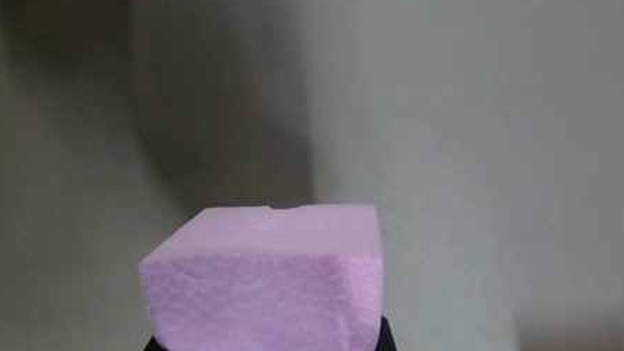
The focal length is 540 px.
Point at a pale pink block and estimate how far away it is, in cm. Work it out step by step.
Position in the image: (265, 295)
Edge pixels: (159, 341), (376, 341)
Span in the image = 376 - 159 = 217 px
Actual span ≈ 5.4 cm
Depth = focal length * actual span / span in the image = 540 * 5.4 / 217 = 13.4 cm
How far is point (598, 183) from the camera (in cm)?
26.1
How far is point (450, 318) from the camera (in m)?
0.266
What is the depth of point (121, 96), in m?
0.260
